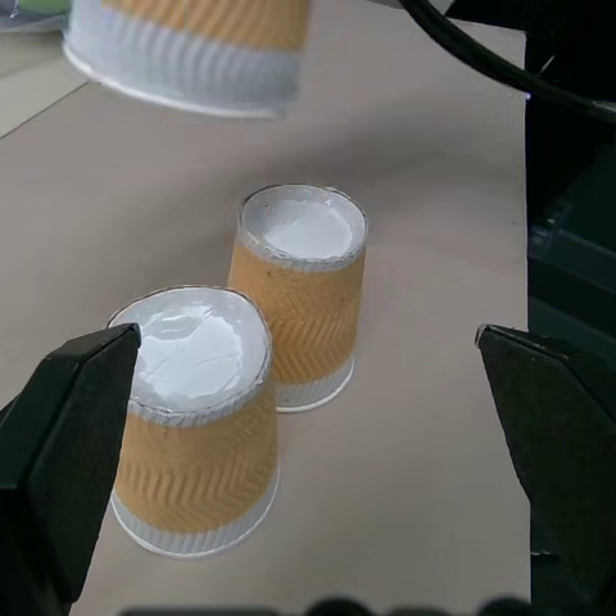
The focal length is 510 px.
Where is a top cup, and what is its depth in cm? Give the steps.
Position in the image: (207, 57)
Edges: (69, 59), (299, 59)
Size in the image = 299 - 69 = 230 px
Physical size ≈ 6.5 cm
Distance = focal length · physical size / size in the image = 510 · 6.5 / 230 = 14.4 cm
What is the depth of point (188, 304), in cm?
16.6
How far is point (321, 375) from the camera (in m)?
0.224
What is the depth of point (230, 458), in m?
0.157
